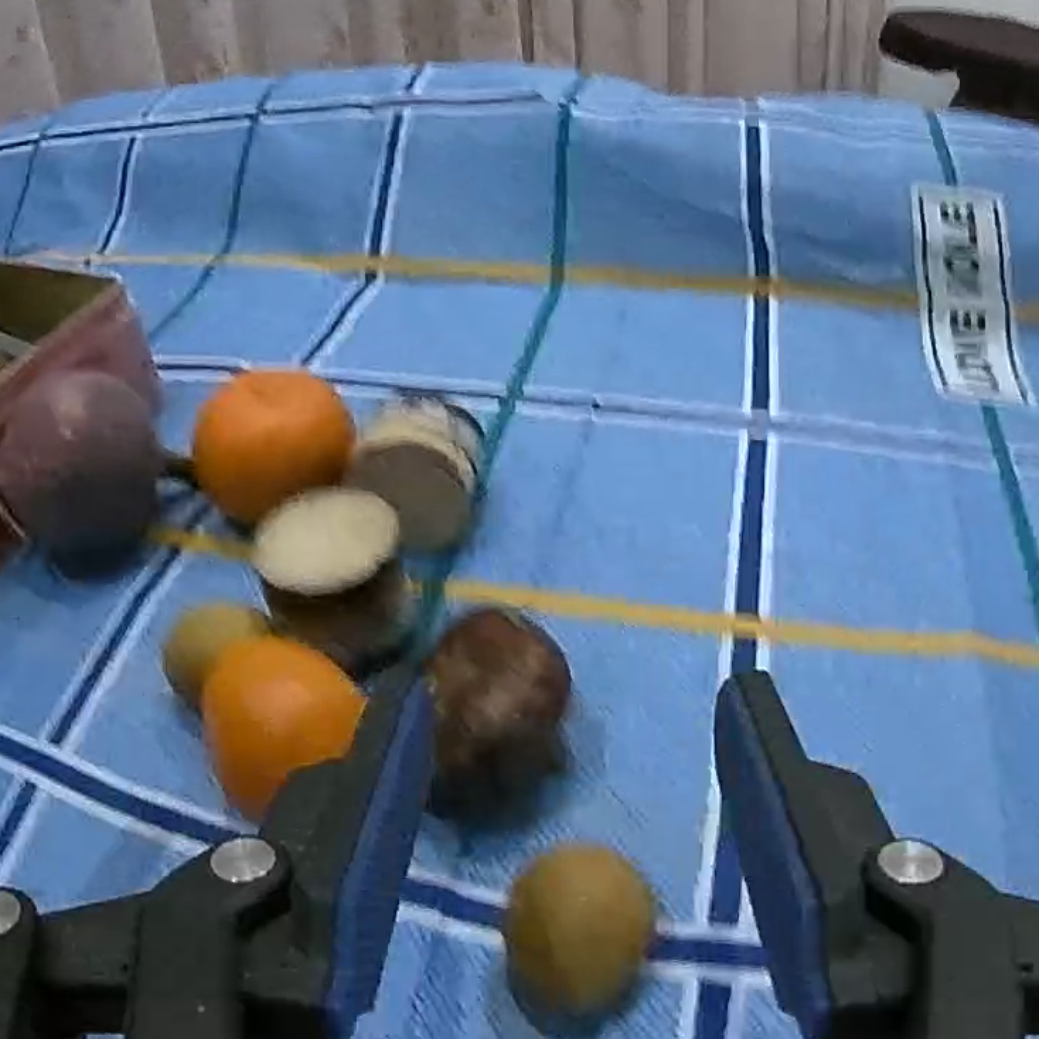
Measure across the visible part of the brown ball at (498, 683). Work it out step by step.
True size ≈ 4.5 cm
Edges: (494, 607), (507, 826)
Size in the image = √((507 − 494)² + (826 − 607)²) = 219 px
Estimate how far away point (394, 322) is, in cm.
31.2
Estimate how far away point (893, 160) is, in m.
0.302
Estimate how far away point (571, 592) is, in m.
0.209
